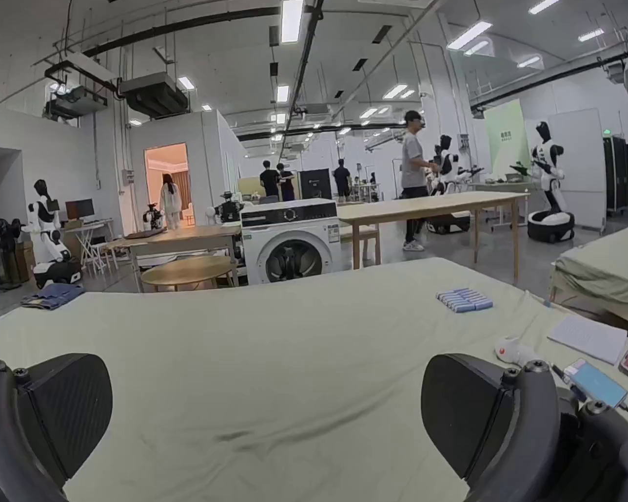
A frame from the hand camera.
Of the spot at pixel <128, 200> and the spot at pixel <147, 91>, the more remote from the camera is the spot at pixel <128, 200>.
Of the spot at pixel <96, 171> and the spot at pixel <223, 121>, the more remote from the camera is the spot at pixel <223, 121>.
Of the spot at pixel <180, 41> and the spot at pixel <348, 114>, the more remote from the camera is the spot at pixel <348, 114>.
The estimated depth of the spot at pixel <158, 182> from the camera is 606 centimeters.
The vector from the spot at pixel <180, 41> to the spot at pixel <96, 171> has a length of 395 centimeters.
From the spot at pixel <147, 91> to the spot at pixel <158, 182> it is 256 centimeters.
